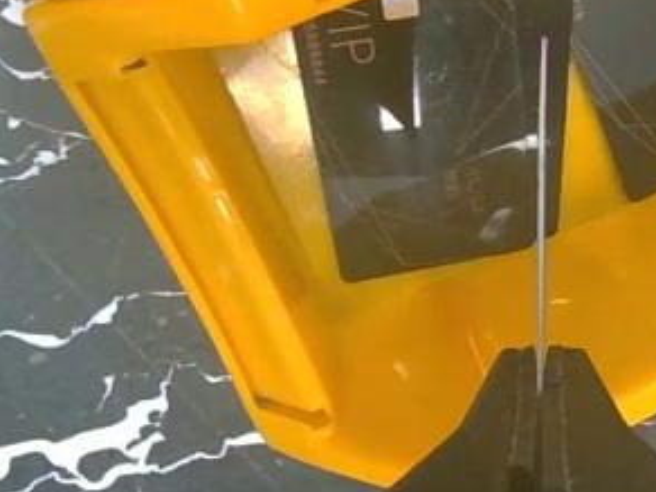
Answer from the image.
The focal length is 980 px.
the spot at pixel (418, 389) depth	9 in
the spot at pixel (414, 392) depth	9 in
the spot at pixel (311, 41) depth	9 in
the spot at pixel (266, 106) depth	10 in
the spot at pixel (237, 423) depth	11 in
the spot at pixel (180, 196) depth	8 in
